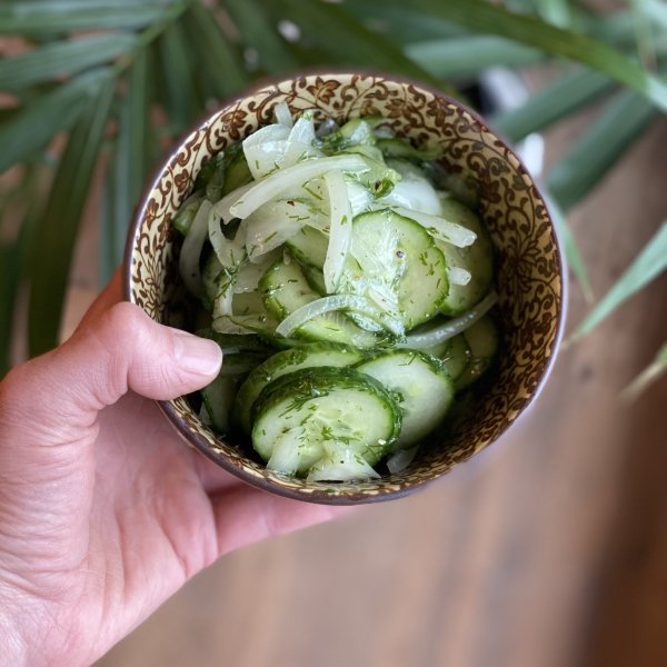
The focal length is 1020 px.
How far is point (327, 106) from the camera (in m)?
0.306
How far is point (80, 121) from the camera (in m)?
0.397
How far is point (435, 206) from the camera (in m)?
0.301
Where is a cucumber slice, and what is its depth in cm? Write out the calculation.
Location: (322, 419)
Opposite edges: (252, 428), (398, 409)
Apparent span = √((398 - 252)² + (428 - 409)²) = 147 px
True span ≈ 4.0 cm
Depth = focal length · true span / apparent span = 1020 · 4.0 / 147 = 27.8 cm
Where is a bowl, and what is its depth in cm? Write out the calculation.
Location: (497, 208)
Opposite edges: (167, 165), (554, 351)
Apparent span = √((554 - 167)² + (351 - 165)²) = 429 px
True span ≈ 12.5 cm
Depth = focal length · true span / apparent span = 1020 · 12.5 / 429 = 29.7 cm
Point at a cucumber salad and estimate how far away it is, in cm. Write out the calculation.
Location: (336, 292)
Opposite edges: (309, 116), (359, 479)
Apparent span = √((359 - 309)² + (479 - 116)²) = 366 px
True span ≈ 10.2 cm
Depth = focal length · true span / apparent span = 1020 · 10.2 / 366 = 28.4 cm
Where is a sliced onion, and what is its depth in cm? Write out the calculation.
Location: (292, 180)
Opposite edges: (229, 209), (358, 156)
Apparent span = √((358 - 229)² + (209 - 156)²) = 139 px
True span ≈ 3.8 cm
Depth = focal length · true span / apparent span = 1020 · 3.8 / 139 = 27.9 cm
